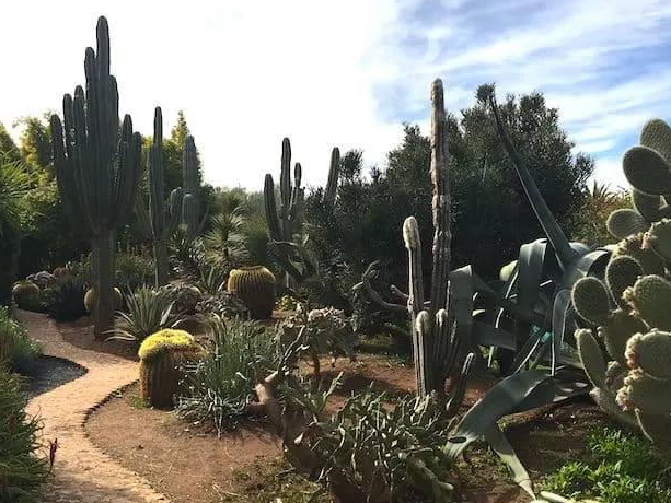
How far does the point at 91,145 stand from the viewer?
9887 millimetres

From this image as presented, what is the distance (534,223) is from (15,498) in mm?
7143

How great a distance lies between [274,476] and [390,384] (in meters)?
2.35

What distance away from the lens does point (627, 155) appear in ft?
12.4

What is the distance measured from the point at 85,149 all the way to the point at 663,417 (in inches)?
344

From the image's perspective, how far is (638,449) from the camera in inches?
152

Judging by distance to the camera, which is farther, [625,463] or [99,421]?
[99,421]

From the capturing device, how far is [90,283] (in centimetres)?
1243

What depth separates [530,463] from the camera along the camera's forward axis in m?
4.13

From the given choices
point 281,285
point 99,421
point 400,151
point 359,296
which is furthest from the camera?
point 281,285

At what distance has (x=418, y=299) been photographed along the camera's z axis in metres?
4.90

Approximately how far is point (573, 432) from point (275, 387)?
2119 millimetres

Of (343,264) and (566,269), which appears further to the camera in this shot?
(343,264)

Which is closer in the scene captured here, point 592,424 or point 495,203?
point 592,424

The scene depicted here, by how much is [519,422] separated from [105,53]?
8.41m

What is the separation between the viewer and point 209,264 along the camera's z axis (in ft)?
46.0

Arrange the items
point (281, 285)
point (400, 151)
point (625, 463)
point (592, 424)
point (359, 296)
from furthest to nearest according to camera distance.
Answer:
point (281, 285) > point (400, 151) > point (359, 296) > point (592, 424) > point (625, 463)

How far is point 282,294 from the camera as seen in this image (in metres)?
13.2

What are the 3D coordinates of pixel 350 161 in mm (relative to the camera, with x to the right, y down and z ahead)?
(199, -1184, 8764)

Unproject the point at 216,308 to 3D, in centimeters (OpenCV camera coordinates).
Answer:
(-163, 79, 901)

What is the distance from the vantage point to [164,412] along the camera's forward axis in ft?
19.1

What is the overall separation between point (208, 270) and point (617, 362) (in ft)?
35.1

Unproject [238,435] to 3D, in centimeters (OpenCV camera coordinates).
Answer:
(-75, 141, 502)
